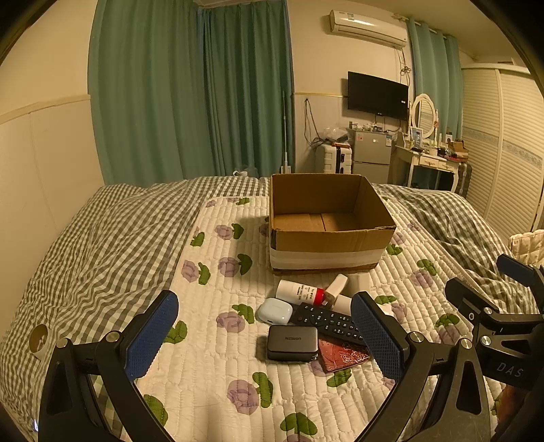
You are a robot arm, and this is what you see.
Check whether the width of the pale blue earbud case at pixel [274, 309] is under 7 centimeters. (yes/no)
yes

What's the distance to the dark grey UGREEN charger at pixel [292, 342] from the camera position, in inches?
9.5 inches

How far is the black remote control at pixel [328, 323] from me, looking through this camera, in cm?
27.2 centimeters

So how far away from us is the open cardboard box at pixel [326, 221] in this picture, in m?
0.483 meters

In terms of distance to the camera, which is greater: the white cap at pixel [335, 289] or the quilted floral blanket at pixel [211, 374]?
the white cap

